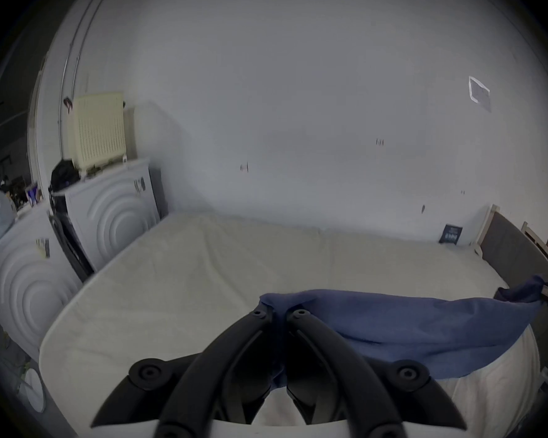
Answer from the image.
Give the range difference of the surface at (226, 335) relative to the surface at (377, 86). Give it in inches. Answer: around -19.3 in
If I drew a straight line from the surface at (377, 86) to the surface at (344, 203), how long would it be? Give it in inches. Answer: around 23.8 in
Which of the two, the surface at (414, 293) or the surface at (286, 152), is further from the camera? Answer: the surface at (286, 152)
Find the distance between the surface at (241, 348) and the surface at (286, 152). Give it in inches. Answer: around 33.1 in
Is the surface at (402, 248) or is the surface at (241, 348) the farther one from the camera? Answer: the surface at (402, 248)
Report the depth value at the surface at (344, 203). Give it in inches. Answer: around 33.4 in
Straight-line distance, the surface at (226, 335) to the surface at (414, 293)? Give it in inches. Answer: around 26.7 in
